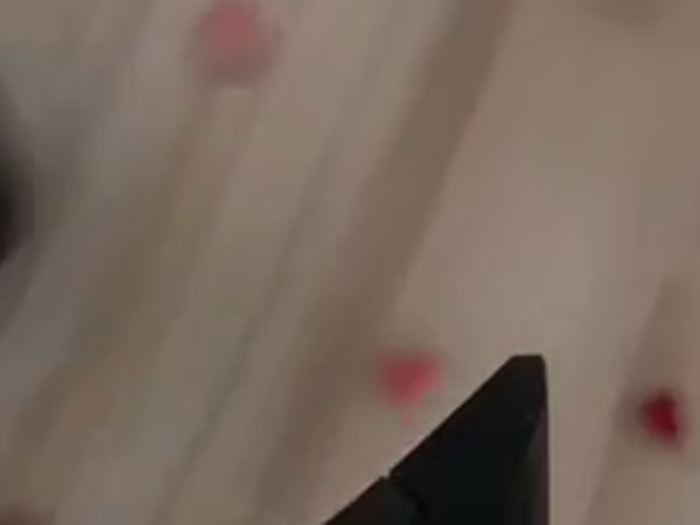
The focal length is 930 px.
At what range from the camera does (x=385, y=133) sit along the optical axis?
1.361 feet

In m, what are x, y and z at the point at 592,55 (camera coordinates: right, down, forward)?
(0.112, -0.096, 0.417)

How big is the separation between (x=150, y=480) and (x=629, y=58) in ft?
0.911

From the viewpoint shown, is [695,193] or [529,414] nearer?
[529,414]

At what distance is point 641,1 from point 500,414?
37.9cm

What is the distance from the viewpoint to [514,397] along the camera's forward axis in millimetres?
94

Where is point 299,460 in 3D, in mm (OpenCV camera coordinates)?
(-19, 83, 402)

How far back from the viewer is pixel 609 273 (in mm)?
408

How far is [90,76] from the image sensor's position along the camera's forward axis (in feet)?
1.374

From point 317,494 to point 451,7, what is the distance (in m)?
0.222

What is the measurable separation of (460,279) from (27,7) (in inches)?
8.43

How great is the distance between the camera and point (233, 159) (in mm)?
415

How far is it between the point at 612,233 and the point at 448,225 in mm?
75

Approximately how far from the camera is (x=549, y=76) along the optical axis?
41.6 cm

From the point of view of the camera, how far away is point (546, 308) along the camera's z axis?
0.407 meters

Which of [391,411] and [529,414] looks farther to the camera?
[391,411]

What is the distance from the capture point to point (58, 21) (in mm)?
421

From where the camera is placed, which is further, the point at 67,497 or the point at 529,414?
the point at 67,497

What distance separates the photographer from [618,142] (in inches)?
16.27

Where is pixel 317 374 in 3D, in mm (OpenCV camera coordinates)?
(-12, 47, 406)
